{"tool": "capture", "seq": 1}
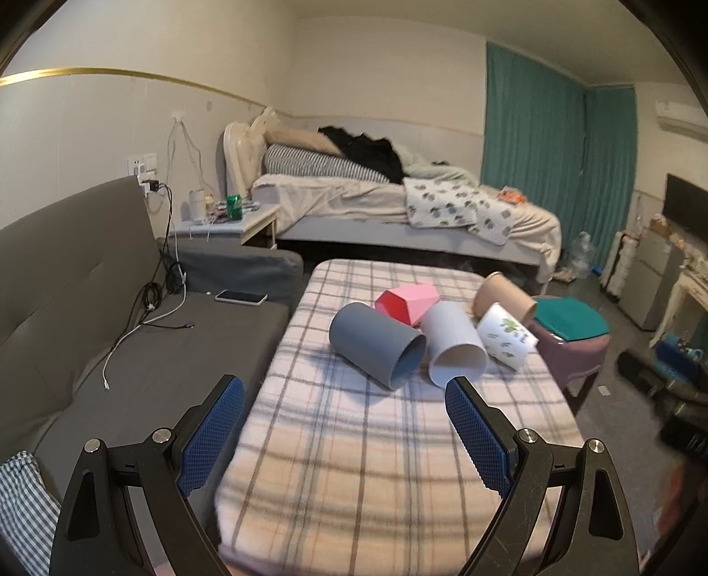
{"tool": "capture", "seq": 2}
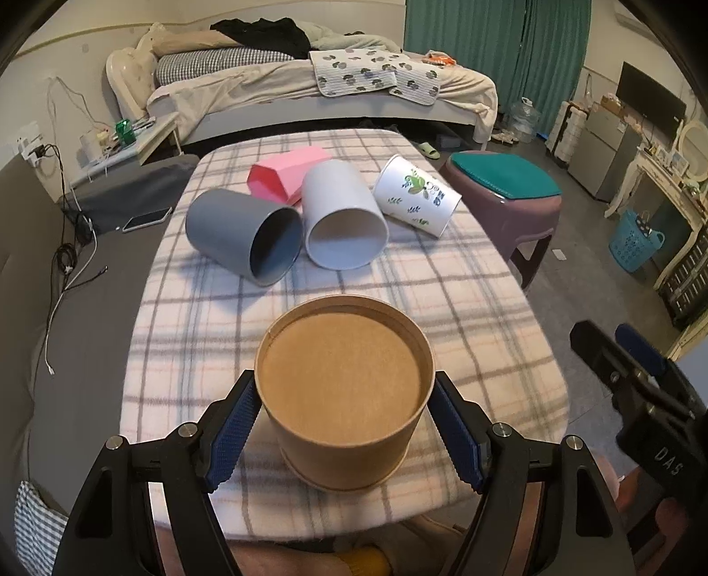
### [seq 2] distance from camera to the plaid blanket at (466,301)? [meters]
0.241 metres

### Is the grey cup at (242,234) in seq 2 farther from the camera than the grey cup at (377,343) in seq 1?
No

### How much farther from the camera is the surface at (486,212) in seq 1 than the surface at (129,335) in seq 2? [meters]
1.010 metres

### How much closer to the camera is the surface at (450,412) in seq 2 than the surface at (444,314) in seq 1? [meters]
0.247 metres

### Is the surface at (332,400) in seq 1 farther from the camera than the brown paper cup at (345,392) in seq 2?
Yes

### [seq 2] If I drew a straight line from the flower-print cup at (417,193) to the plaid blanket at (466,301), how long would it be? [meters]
0.114 metres

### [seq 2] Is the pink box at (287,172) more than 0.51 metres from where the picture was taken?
No

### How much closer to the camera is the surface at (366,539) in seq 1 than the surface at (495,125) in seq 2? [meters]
2.039 metres

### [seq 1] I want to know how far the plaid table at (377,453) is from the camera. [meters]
0.224 metres

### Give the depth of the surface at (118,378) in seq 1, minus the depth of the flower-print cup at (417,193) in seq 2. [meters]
0.203 metres

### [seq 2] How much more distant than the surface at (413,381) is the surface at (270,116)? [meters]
1.032 metres

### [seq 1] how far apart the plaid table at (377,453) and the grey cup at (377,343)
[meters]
0.113 metres

